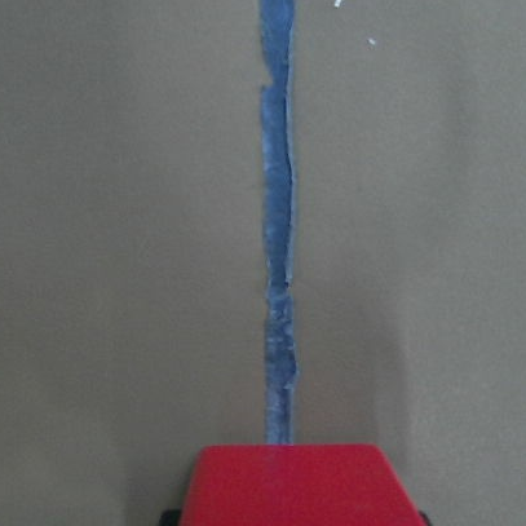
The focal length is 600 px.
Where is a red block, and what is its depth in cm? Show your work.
Position in the image: (305, 483)
Opposite edges: (190, 485), (401, 485)
Apparent span = 401 - 190 = 211 px
Physical span ≈ 4.9 cm
Distance = focal length * physical span / apparent span = 600 * 4.9 / 211 = 13.9 cm
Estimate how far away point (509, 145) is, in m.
0.167
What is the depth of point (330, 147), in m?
0.167
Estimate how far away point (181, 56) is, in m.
0.167
